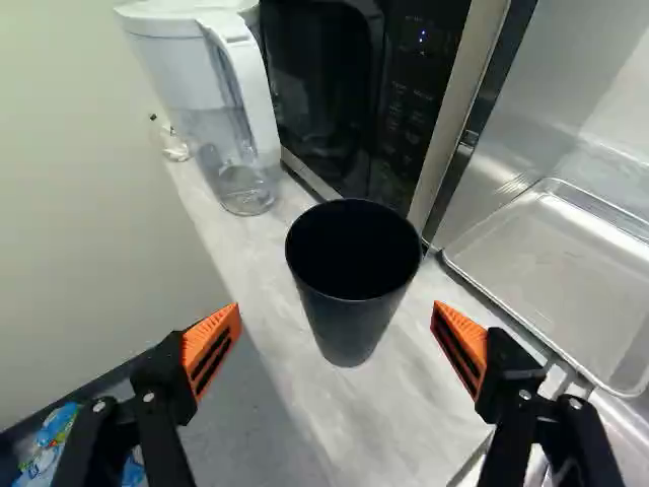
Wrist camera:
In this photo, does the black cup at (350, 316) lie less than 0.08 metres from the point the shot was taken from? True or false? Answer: False.
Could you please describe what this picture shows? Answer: A black cup stands on a grey counter between two orange-tipped gripper fingers, with a clear and white pitcher, a microwave and a metal tray behind it.
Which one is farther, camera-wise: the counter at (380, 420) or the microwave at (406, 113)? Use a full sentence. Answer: Between the counter at (380, 420) and the microwave at (406, 113), the object deeper in the scene is the counter.
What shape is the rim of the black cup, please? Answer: The rim of the cup is round.
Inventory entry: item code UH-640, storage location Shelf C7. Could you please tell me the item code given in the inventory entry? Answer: UH-640
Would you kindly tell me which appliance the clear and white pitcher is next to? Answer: The pitcher is next to the microwave.
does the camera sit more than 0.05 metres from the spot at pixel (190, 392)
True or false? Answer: True.
